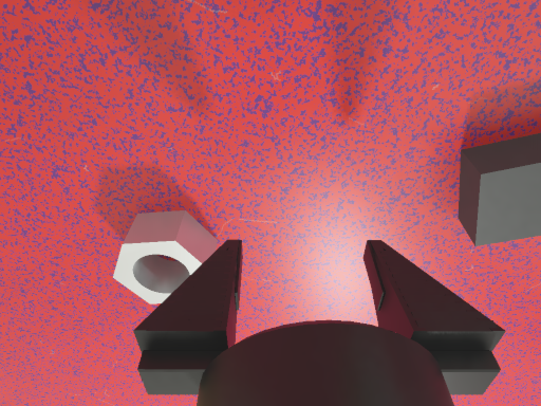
What's the depth to the nut near [167, 240]? No need to be exact. Reply in plain English.
The camera is 15 cm from the nut near [167, 240].

Is pixel [388, 20] or is pixel [497, 288] the farther one from the camera? Reply in plain English.
My answer is pixel [497, 288].

Along the viewing direction, how far away is pixel [510, 330]? No need to be exact. Reply in plain English.
About 21 cm.

Please compute the straight-line distance between the nut near [167, 240] and pixel [283, 76]. No need to be exact. Reply in plain English.
8 cm or so.

Estimate the real-world distance between pixel [510, 330] and pixel [497, 288]. No need to be exact. Reply in plain English.
I'd say 4 cm.

How far into the scene is pixel [405, 73], counting from the camera? No need to be exact. Reply in plain English.
13 cm from the camera.

